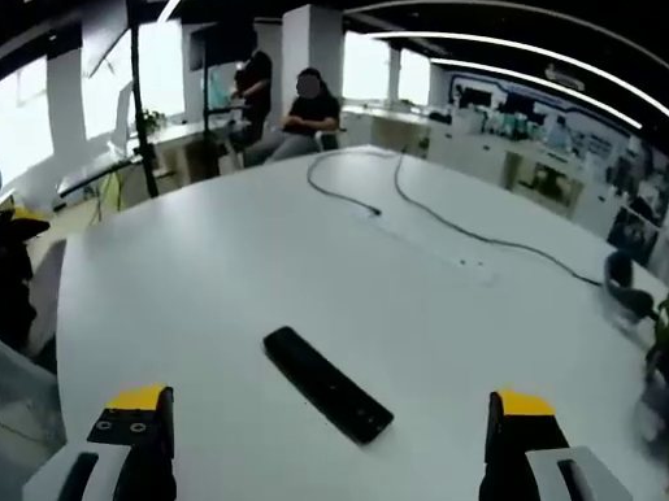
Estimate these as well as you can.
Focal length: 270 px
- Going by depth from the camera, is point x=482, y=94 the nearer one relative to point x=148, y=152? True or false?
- false
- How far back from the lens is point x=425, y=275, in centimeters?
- about 39.0 centimeters
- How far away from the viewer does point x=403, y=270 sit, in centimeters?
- about 39.9 centimeters
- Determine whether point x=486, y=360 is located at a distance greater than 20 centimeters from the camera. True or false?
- true
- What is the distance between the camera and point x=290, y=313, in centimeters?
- about 32.0 centimeters
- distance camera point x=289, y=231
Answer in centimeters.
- about 48.2 centimeters
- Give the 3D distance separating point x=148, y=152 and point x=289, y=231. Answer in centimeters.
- about 66.4 centimeters
